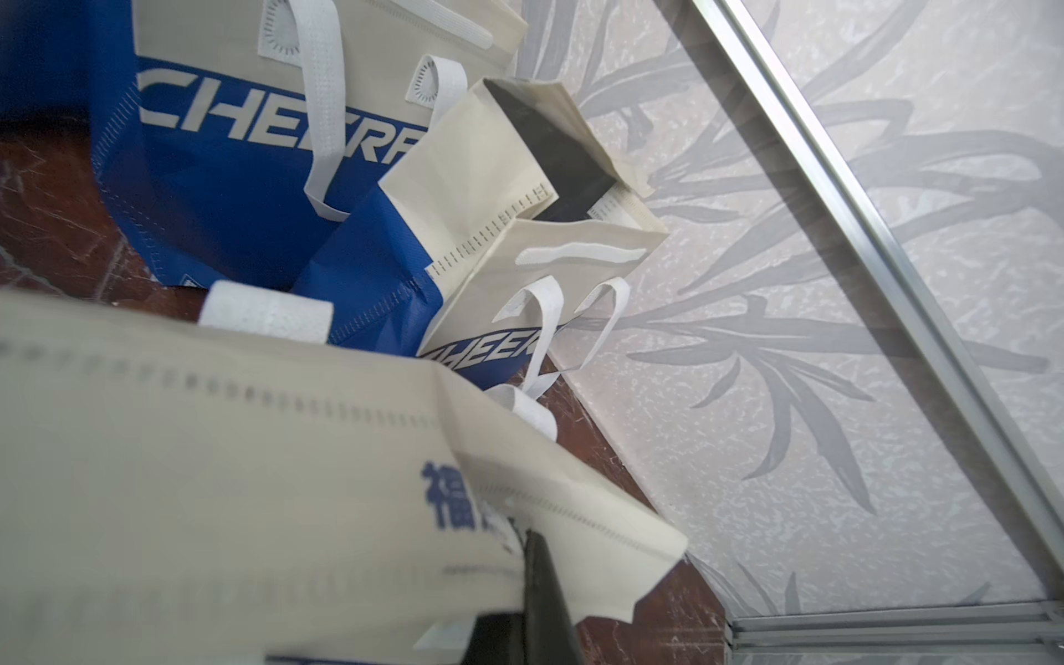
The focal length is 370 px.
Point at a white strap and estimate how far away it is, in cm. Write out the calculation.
Position in the image: (438, 84)
Opposite edges: (416, 103), (457, 62)
Size in pixels = sqrt((457 - 416)^2 + (103 - 62)^2) = 58 px
Physical size: about 3.7 cm
Depth = focal length * physical size / size in pixels = 370 * 3.7 / 58 = 23.6 cm
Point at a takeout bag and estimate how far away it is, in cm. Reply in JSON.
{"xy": [216, 132], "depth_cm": 20.1}
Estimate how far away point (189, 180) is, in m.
0.211
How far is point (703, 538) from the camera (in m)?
0.624
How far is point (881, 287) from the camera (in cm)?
37.7
